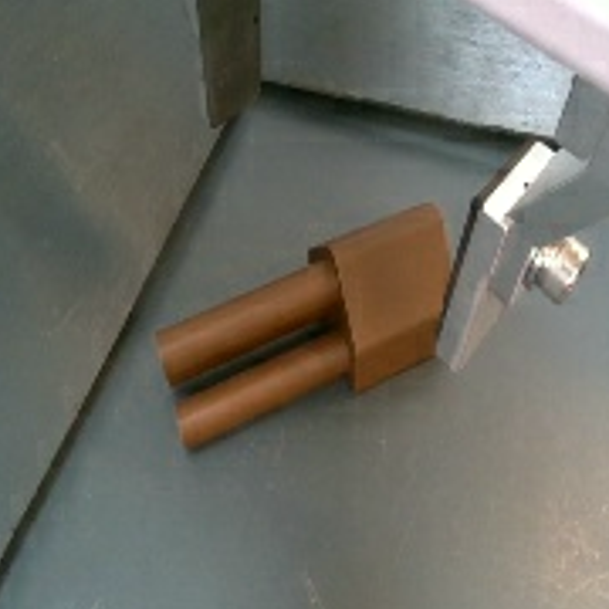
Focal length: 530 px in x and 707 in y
Prompt: From the camera, how far is pixel (299, 587)?
Response: 0.159 m

Prompt: I want to know how far pixel (299, 137) is from the camera.
Response: 0.263 m

Prompt: Work out how far pixel (18, 546) is from pixel (167, 421).
Response: 0.054 m

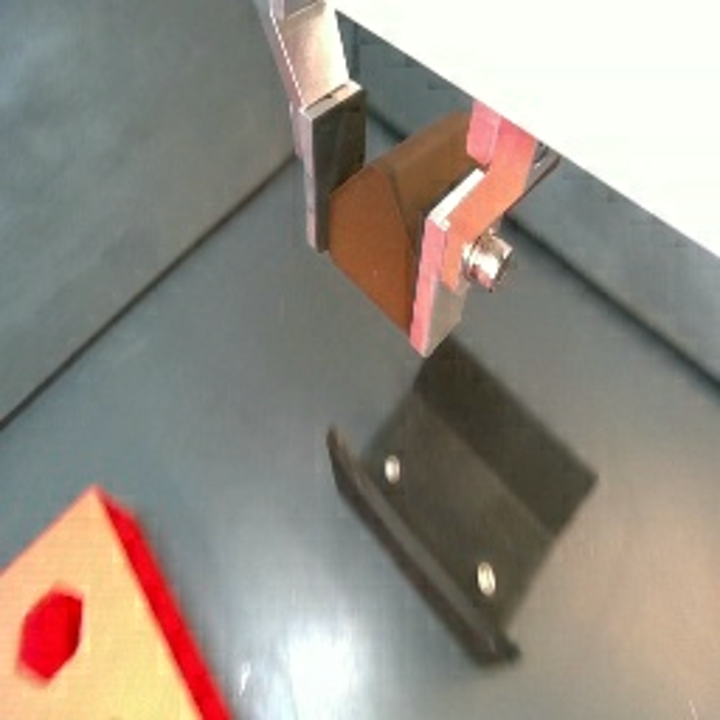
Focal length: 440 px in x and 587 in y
Prompt: From the camera, how far is pixel (457, 457)?
Response: 0.297 m

Prompt: I want to know how far pixel (451, 243) is from the camera.
Response: 0.108 m

Prompt: Work out how far pixel (459, 544) is from pixel (457, 234).
Response: 0.204 m

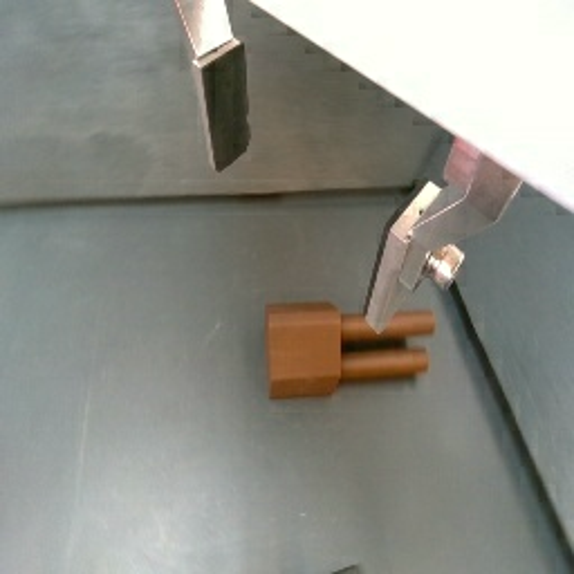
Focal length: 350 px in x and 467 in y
Prompt: From the camera, how far is pixel (140, 442)?
Response: 0.193 m

Prompt: I want to know how far pixel (77, 380) is from the camera.
Response: 0.207 m

Prompt: Work out how far pixel (140, 442) is from pixel (72, 265).
Response: 0.114 m

